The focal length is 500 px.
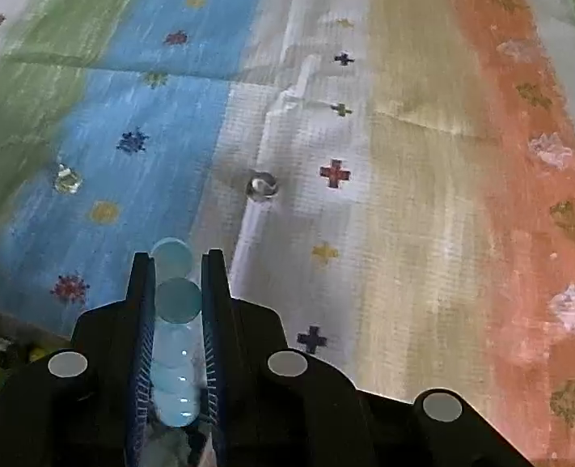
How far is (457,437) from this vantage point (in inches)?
2.74

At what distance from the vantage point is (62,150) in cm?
31.9

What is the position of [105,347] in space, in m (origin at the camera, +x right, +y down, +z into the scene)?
(-0.032, 0.021, 0.084)

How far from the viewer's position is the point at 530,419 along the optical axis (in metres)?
0.267

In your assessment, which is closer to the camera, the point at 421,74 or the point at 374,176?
the point at 374,176

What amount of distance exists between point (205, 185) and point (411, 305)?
15.0cm

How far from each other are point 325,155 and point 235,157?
6.1 cm

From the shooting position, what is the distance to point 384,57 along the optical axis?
397 mm

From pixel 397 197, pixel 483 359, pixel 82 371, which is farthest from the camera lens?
pixel 397 197

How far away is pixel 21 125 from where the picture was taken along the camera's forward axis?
0.325 m

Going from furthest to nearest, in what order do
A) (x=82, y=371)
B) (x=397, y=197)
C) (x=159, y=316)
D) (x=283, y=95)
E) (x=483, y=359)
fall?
(x=283, y=95)
(x=397, y=197)
(x=483, y=359)
(x=159, y=316)
(x=82, y=371)

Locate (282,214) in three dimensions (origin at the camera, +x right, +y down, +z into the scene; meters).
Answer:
(-0.003, -0.012, 0.313)

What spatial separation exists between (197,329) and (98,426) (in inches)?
2.08

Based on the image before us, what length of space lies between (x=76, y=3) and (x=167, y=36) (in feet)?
0.349

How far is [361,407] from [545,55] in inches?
19.45

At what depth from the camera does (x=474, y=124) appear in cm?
37.2

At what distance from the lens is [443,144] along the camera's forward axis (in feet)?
1.167

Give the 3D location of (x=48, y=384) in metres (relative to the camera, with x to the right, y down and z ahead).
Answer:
(-0.037, 0.025, 0.071)

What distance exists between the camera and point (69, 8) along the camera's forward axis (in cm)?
39.2

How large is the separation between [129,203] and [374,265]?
15.9 centimetres

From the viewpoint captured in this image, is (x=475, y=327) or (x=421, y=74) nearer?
(x=475, y=327)

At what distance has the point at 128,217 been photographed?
11.82 inches

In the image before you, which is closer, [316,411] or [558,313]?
[316,411]
